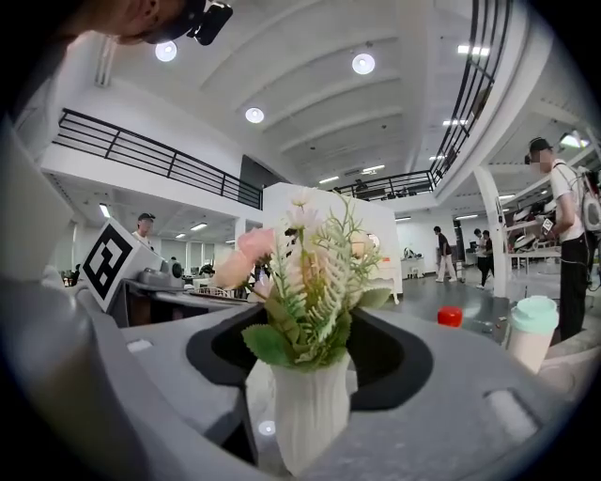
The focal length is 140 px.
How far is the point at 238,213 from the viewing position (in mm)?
4097

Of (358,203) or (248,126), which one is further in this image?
(248,126)

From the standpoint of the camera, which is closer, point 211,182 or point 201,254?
point 211,182

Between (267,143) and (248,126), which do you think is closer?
(248,126)

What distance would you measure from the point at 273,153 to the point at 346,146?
343.4 centimetres

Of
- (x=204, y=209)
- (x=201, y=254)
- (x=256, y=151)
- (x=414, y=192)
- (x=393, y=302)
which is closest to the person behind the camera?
(x=393, y=302)

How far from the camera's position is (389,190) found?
189.69 inches

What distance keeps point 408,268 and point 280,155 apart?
747.8cm

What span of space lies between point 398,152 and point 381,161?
1.028 metres

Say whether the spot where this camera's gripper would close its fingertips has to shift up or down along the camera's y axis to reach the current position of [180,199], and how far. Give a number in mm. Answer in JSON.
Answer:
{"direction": "up", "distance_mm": 892}

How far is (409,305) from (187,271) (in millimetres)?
9364

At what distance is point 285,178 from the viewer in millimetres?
6765

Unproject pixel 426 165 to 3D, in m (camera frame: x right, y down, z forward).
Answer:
(6.632, -3.795, 5.759)

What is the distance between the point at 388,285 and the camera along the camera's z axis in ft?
9.193

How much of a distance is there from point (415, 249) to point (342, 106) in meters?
6.026

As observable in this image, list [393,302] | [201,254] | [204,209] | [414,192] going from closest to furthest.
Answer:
[393,302]
[204,209]
[414,192]
[201,254]

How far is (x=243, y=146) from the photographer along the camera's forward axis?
177.84 inches

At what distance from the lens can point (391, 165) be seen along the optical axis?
6964mm

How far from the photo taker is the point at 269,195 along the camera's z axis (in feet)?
15.987

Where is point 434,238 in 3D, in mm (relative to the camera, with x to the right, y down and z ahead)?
(4919, 74, 4241)

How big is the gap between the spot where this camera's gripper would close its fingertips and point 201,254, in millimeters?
9242

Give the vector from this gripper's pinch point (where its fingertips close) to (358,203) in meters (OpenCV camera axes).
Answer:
(1.360, -0.867, 3.240)

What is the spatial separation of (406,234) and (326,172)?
5532 millimetres

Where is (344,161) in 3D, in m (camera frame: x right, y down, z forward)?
(2.174, -4.032, 6.963)

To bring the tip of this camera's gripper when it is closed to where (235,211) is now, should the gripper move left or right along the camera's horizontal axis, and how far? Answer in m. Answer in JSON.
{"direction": "left", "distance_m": 2.042}

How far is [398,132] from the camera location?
480.2 cm

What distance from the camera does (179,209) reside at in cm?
306.3
